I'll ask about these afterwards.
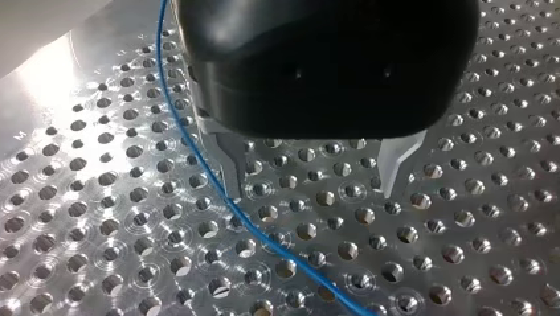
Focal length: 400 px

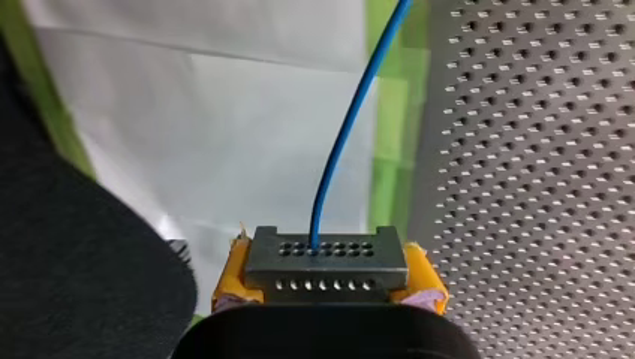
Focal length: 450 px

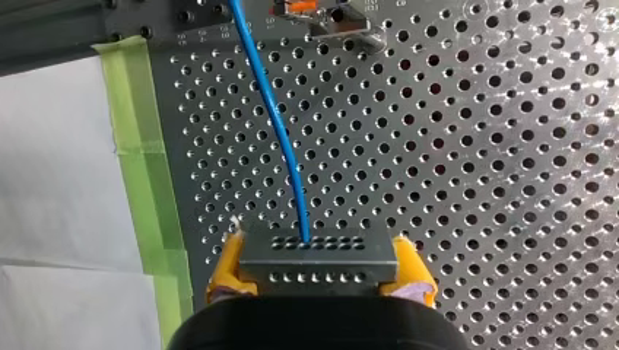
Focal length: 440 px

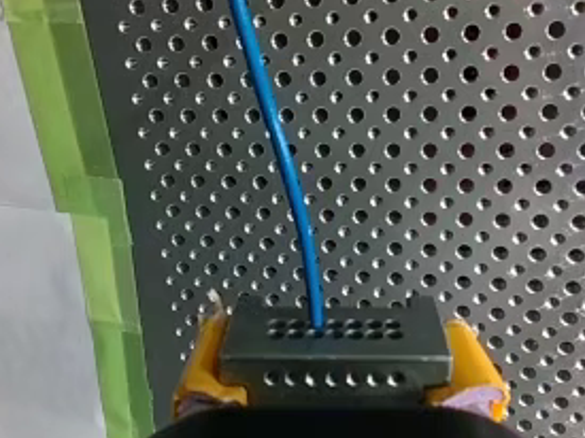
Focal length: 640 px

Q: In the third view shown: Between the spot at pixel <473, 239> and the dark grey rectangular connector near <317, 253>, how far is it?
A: 26.2 cm.
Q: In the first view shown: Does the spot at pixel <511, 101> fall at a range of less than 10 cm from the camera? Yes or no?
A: No.
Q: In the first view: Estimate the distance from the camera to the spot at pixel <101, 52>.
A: 26.5 cm.
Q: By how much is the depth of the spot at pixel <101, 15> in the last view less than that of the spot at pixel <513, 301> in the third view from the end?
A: 11.4 cm.
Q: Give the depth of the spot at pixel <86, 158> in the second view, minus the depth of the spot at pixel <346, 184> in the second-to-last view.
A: 23.8 cm.
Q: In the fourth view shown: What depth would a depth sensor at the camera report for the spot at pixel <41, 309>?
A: 47.9 cm.
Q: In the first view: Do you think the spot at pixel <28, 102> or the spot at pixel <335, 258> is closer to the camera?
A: The spot at pixel <335, 258>.
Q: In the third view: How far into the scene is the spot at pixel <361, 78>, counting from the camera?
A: 33.5 cm.
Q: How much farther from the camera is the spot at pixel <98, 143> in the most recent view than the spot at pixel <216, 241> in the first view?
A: 22.7 cm.
